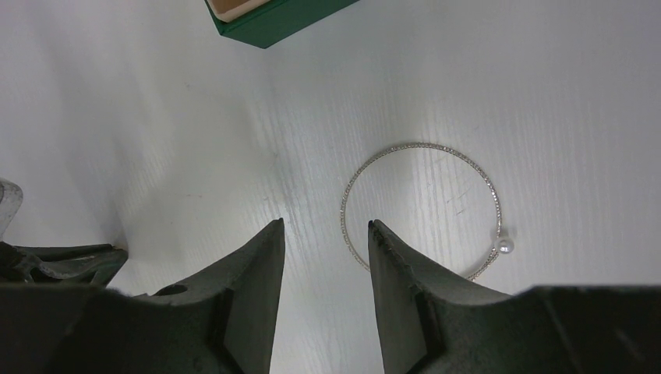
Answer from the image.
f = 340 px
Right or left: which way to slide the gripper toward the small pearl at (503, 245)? right
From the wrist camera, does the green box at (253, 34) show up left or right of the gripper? left
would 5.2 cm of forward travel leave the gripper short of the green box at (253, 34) Yes
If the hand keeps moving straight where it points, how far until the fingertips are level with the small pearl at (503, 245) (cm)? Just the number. 2.9
